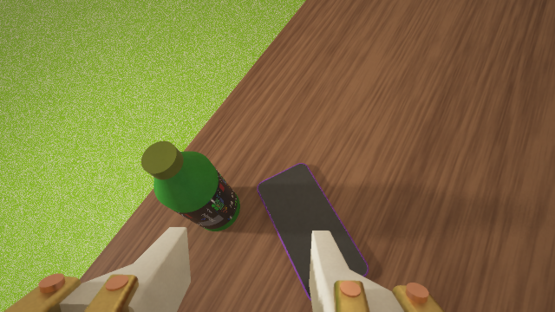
am I lined up on the bottle at <191, 186> to within 2 in
(Y/N)
N
Distance the end effector must still advance to draw level with the phone at <303, 214>?
8.4 in
Please find the distance between pixel <514, 158> and the gripper's fingertips.
15.4 in
Right or left: which way to slide the gripper toward the phone at <303, 214>?
right
How far do I shift left or right to line up with pixel <451, 145>?
right by 9.3 in
Where is pixel <384, 243> left-right relative to the gripper fingers, and how far?
right by 5.2 in
